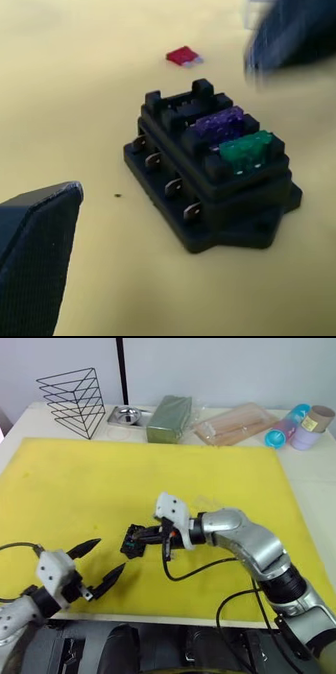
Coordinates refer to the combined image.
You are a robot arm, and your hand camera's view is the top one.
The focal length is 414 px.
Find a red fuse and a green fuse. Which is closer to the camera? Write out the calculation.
Red fuse: pixel (184, 55), depth ≈ 27.3 cm
Green fuse: pixel (246, 149), depth ≈ 14.8 cm
Depths: 14.8 < 27.3
Closer to the camera: green fuse
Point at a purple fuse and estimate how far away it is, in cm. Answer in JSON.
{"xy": [217, 124], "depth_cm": 15.7}
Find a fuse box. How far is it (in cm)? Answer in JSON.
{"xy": [211, 171], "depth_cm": 14.8}
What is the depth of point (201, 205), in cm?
15.4
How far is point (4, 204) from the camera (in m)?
0.077
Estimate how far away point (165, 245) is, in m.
0.157
